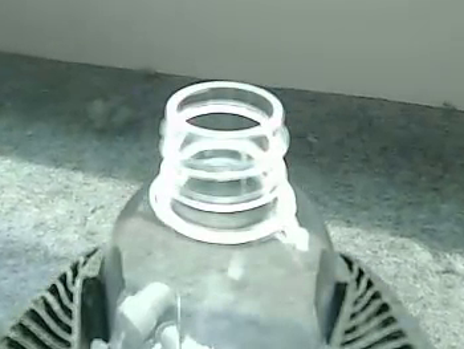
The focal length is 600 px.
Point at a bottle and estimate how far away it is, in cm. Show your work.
Location: (224, 272)
Edge pixels: (105, 274), (345, 274)
Size in pixels = 345 − 105 = 240 px
Actual size ≈ 4.6 cm
Distance from the camera = focal length × actual size / size in pixels = 600 × 4.6 / 240 = 11.5 cm
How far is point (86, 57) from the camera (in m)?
0.55
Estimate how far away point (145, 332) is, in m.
0.11
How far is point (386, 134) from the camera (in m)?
0.42
